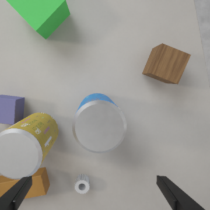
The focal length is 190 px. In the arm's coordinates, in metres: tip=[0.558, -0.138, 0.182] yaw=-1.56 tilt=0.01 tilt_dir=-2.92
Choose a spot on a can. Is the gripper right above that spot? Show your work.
Can: at (98, 124)
Spot straight below the gripper: (93, 126)
Gap right in the picture ≈ 0.007 m
Gap up in the picture ≈ 0.003 m
Picture right, in the arm's axes = (cos(yaw), sin(yaw)) = (cos(-1.56), sin(-1.56)) = (0.011, -1.000)
Picture up, in the arm's axes = (-sin(yaw), cos(yaw)) = (1.000, 0.011)
Move = gap right × picture right + gap up × picture up = 0.007 × (0.011, -1.000) + 0.003 × (1.000, 0.011) = (0.003, -0.007) m
Target = tip + move = (0.558, -0.138) + (0.003, -0.007) = (0.561, -0.145) m
Length of the move = √(0.003² + (-0.007)²) = 0.008 m
Lined up (within 0.02 m)? 0.008 < 0.02, so yes
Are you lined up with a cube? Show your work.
Cube: at (166, 64)
Spot straight below the gripper: (93, 126)
Gap right in the picture ≈ 0.112 m
Gap up in the picture ≈ 0.077 m
Picture right, in the arm's axes = (cos(yaw), sin(yaw)) = (cos(-1.56), sin(-1.56)) = (0.011, -1.000)
Picture up, in the arm's axes = (-sin(yaw), cos(yaw)) = (1.000, 0.011)
Move = gap right × picture right + gap up × picture up = 0.112 × (0.011, -1.000) + 0.077 × (1.000, 0.011) = (0.078, -0.111) m
Target = tip + move = (0.558, -0.138) + (0.078, -0.111) = (0.636, -0.249) m
Length of the move = √(0.078² + (-0.111)²) = 0.136 m
Lined up (within 0.02 m)? 0.136 ≥ 0.02, so no
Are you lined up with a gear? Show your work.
Gear: at (82, 186)
Spot straight below the gripper: (93, 126)
Gap right in the picture ≈ -0.021 m
Gap up in the picture ≈ -0.143 m
Picture right, in the arm's axes = (cos(yaw), sin(yaw)) = (cos(-1.56), sin(-1.56)) = (0.011, -1.000)
Picture up, in the arm's axes = (-sin(yaw), cos(yaw)) = (1.000, 0.011)
Move = gap right × picture right + gap up × picture up = -0.021 × (0.011, -1.000) + (-0.143) × (1.000, 0.011) = (-0.143, 0.019) m
Target = tip + move = (0.558, -0.138) + (-0.143, 0.019) = (0.415, -0.119) m
Length of the move = √((-0.143)² + 0.019²) = 0.144 m
Lined up (within 0.02 m)? 0.144 ≥ 0.02, so no
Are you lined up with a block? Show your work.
Block: at (4, 184)
Spot straight below the gripper: (93, 126)
Gap right in the picture ≈ -0.154 m
Gap up in the picture ≈ -0.123 m
Picture right, in the arm's axes = (cos(yaw), sin(yaw)) = (cos(-1.56), sin(-1.56)) = (0.011, -1.000)
Picture up, in the arm's axes = (-sin(yaw), cos(yaw)) = (1.000, 0.011)
Move = gap right × picture right + gap up × picture up = -0.154 × (0.011, -1.000) + (-0.123) × (1.000, 0.011) = (-0.125, 0.153) m
Target = tip + move = (0.558, -0.138) + (-0.125, 0.153) = (0.433, 0.015) m
Length of the move = √((-0.125)² + 0.153²) = 0.198 m
Lined up (within 0.02 m)? 0.198 ≥ 0.02, so no
